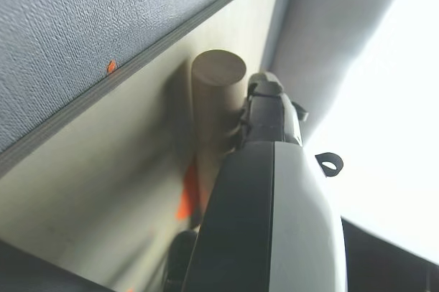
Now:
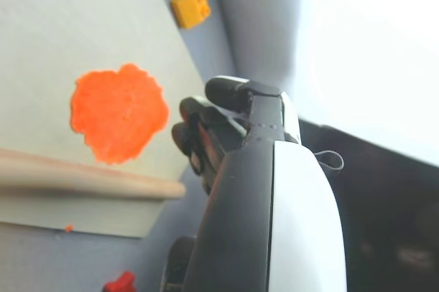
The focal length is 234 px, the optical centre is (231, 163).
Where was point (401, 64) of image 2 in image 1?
[384, 164]
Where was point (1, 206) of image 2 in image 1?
[110, 267]
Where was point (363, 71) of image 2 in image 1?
[355, 163]
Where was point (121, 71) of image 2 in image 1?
hidden
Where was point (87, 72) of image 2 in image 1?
hidden
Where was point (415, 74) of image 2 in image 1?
[391, 173]
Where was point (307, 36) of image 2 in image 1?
[325, 130]
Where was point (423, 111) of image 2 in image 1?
[388, 199]
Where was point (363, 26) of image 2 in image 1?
[368, 134]
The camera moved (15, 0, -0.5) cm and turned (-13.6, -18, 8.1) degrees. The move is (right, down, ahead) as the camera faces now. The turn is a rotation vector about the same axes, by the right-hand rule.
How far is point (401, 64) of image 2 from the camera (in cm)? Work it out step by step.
Same point in image 1: (384, 164)
Lens distortion: too large to triangulate
Depth by eye ~ 28.9 cm
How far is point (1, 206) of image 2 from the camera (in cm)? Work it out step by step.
Same point in image 1: (110, 267)
Lens distortion: too large to triangulate
Depth by eye ~ 16.2 cm
